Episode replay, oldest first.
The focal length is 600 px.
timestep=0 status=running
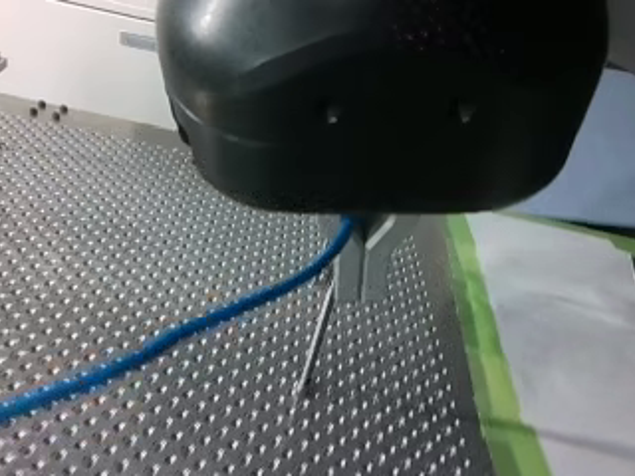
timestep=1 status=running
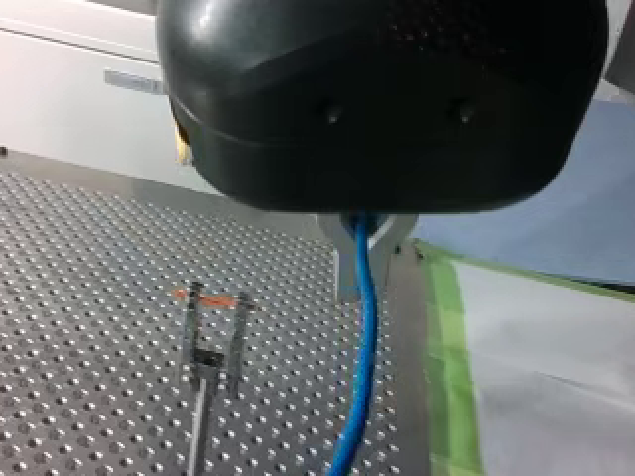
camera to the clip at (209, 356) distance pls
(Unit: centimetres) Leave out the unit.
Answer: 31.2
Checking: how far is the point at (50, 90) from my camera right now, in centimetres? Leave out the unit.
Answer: 118.6
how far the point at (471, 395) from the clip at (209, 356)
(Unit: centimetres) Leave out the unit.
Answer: 29.5
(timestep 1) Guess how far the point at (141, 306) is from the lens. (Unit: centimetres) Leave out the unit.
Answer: 54.0
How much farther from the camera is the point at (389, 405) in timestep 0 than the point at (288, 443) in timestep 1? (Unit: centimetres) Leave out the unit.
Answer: 6.7
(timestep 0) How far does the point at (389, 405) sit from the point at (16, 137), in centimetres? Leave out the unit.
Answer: 55.6
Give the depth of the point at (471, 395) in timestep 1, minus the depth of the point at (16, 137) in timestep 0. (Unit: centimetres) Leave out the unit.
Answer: -21.7
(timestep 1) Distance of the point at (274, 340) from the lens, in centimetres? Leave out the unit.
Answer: 53.8
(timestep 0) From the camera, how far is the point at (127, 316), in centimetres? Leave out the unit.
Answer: 51.7
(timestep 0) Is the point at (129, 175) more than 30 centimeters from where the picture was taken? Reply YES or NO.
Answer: YES
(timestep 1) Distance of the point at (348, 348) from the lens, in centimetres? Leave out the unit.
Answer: 54.6
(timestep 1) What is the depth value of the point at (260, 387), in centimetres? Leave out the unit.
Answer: 47.7
